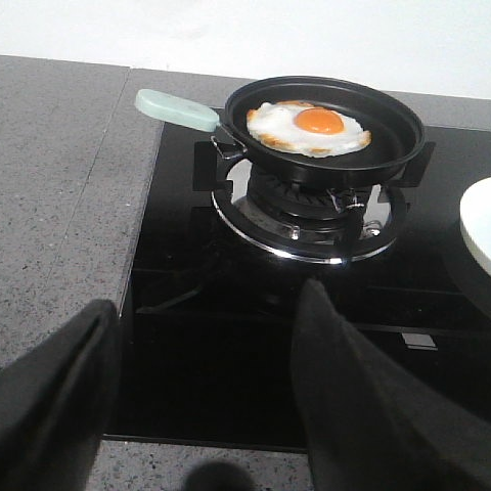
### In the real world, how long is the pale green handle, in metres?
0.063

